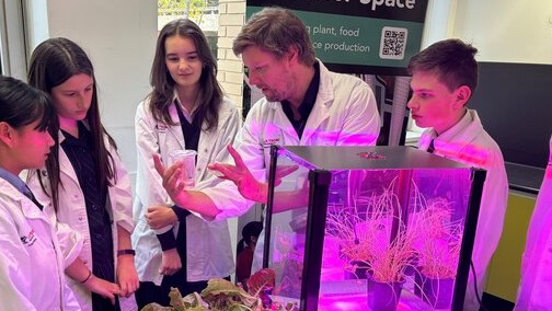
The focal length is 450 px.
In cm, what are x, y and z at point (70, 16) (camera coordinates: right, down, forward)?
(-98, -66, 212)

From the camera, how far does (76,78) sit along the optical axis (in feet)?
4.90

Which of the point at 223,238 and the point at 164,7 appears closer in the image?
the point at 223,238

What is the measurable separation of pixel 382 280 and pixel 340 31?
1937 millimetres

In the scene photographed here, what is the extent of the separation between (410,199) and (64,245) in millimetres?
1109

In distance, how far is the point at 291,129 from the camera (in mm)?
1805

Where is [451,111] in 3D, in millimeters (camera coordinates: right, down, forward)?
(645, -163, 1641)

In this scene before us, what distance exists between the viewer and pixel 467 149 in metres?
1.61

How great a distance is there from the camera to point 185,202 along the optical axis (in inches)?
62.3

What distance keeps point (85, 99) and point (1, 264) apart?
2.05 ft

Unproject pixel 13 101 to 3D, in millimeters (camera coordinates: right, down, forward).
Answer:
(-730, -151, 1232)

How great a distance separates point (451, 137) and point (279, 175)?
769 millimetres

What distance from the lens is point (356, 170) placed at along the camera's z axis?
0.96 m

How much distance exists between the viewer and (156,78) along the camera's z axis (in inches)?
78.5

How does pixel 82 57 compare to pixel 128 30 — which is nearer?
pixel 82 57

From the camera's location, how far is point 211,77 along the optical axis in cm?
204

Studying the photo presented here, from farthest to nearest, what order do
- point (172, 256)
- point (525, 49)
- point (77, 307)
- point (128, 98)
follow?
point (525, 49), point (128, 98), point (172, 256), point (77, 307)

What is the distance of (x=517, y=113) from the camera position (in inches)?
127

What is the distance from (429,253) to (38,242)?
111 centimetres

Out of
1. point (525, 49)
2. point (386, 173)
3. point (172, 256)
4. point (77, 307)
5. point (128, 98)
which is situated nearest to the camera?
point (386, 173)

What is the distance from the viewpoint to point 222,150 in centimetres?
205

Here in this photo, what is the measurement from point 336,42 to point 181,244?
5.06ft
